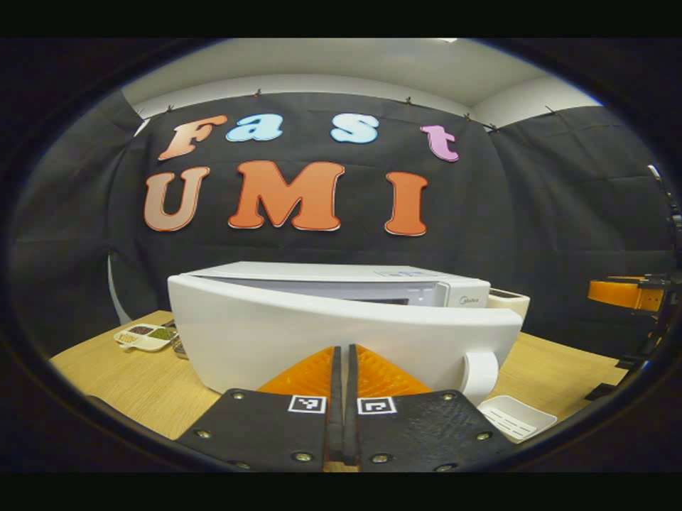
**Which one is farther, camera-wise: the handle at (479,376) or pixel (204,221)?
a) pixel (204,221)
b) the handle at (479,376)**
a

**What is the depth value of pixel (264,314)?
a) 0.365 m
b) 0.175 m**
b

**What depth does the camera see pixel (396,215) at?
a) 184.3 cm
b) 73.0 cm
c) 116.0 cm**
b

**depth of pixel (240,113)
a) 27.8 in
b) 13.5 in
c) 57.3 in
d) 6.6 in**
a

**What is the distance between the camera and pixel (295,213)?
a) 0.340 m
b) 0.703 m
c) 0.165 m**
b

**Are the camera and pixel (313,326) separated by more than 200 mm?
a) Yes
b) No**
b

